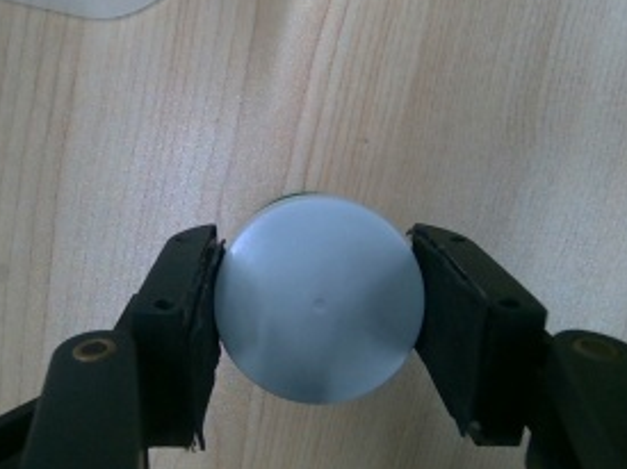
Question: In this picture, how far from the camera is the spot at pixel (x=251, y=117)? [cm] A rough figure will do.
Answer: 14 cm

Question: In this picture, how far from the camera is the spot at pixel (x=318, y=276)? [cm] A rough figure will do.
Answer: 9 cm

Question: In this picture, how far from the camera is the spot at pixel (x=518, y=151)? [cm] A rough figure will do.
Answer: 15 cm

Question: In this picture, how far from the camera is the spot at pixel (x=507, y=278)? [cm] A rough figure will do.
Answer: 8 cm

Question: In this picture, how far from the camera is the spot at pixel (x=19, y=28)? [cm] A rough figure will do.
Answer: 13 cm

